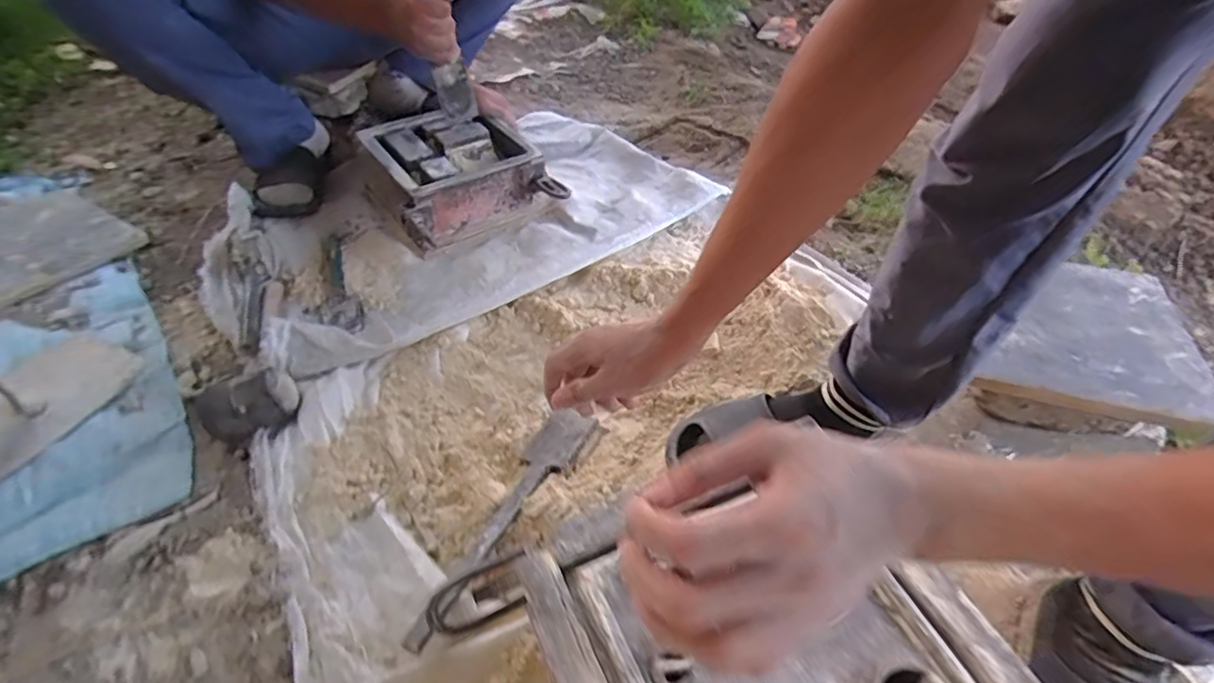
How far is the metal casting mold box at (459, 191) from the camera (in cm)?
104.9
